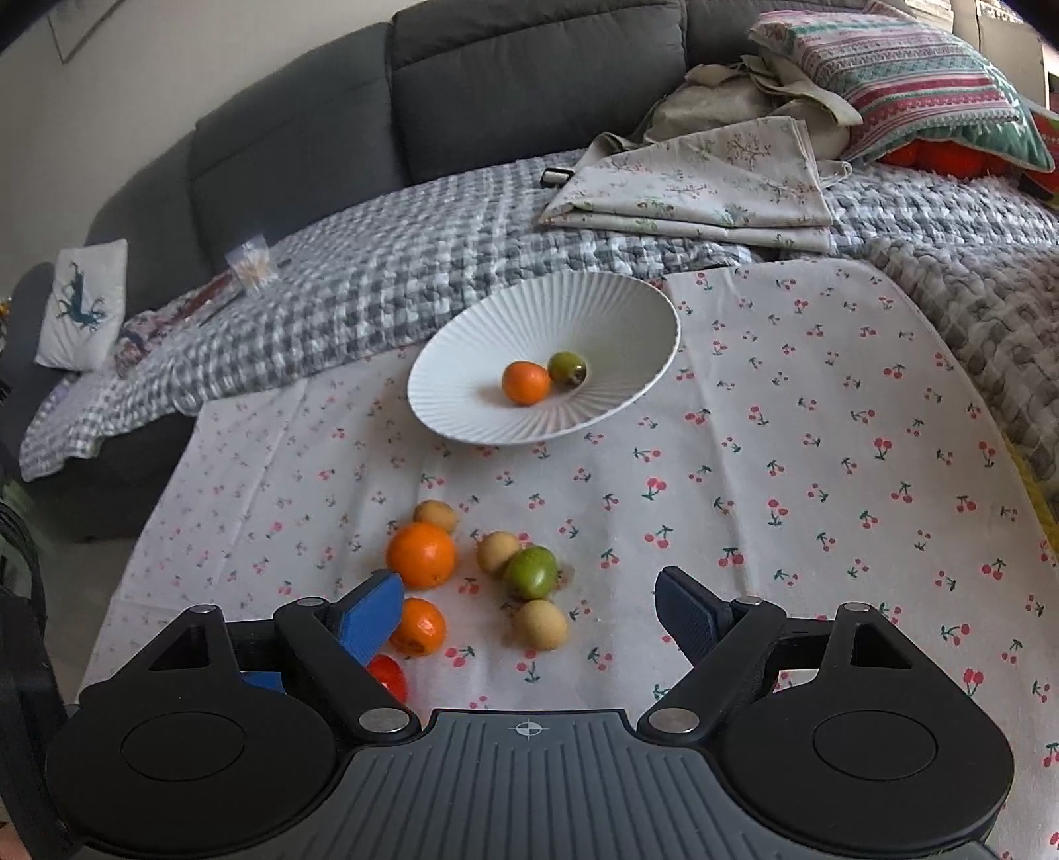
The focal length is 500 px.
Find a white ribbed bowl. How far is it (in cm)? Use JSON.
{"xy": [629, 311], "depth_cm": 38.9}
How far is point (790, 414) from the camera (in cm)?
30.4
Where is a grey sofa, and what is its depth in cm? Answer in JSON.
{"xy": [464, 86], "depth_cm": 73.6}
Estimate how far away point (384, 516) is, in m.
0.348
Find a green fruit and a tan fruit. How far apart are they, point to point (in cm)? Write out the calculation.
Green fruit: pixel (568, 368), depth ~ 36.7 cm
Tan fruit: pixel (541, 624), depth ~ 24.2 cm
Gap across the image ~ 15.4 cm
Depth gap = 36.7 - 24.2 = 12.5 cm
Total distance = sqrt(gap across the image**2 + depth gap**2) = sqrt(15.4**2 + 12.5**2) = 19.8 cm
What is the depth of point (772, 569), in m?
0.239
